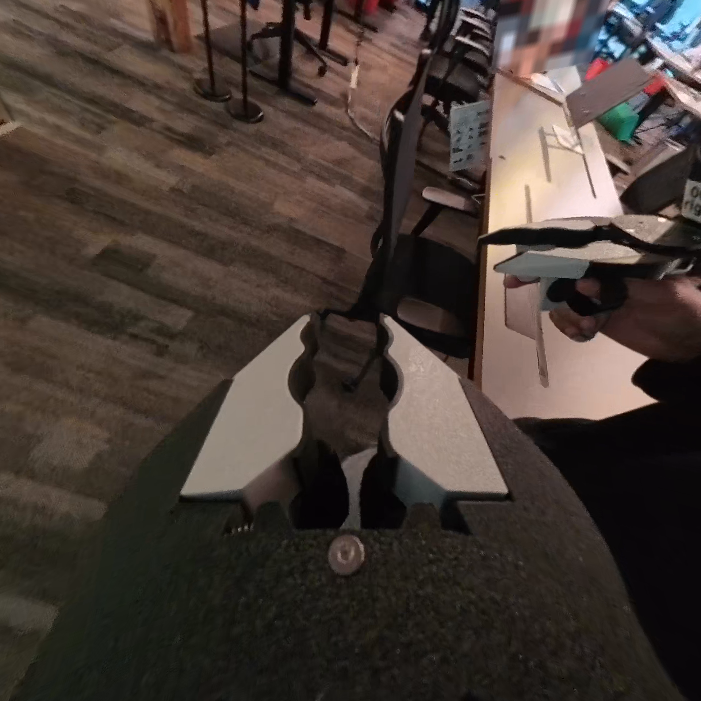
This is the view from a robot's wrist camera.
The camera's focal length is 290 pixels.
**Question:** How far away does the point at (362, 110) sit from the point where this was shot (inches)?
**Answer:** 103 inches, roughly.

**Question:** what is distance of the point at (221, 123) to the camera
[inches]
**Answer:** The camera is 78 inches from the point at (221, 123).

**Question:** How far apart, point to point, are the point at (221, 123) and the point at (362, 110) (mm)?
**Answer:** Straight line: 1324 millimetres.

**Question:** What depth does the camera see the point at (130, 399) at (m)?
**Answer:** Roughly 1.09 metres from the viewpoint.

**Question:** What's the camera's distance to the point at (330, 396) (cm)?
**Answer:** I'd estimate 132 centimetres.

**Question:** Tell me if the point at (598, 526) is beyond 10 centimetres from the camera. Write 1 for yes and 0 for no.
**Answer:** 1

